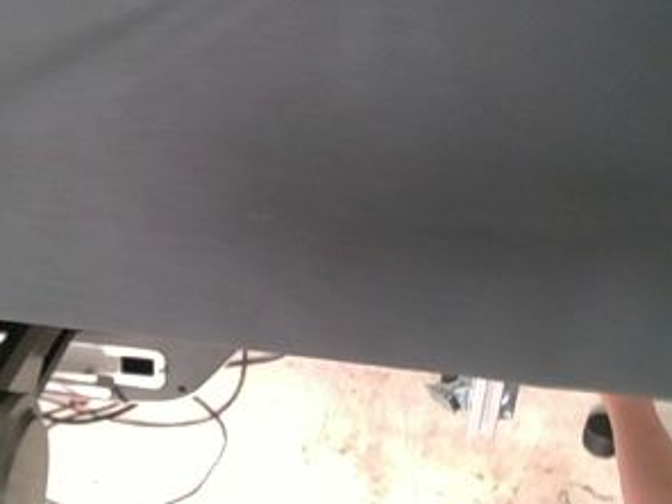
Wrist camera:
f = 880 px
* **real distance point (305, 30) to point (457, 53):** 2.7 cm
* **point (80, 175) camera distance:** 17.2 cm
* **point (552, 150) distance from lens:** 16.9 cm
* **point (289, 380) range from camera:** 139.2 cm
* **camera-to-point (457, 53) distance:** 15.7 cm
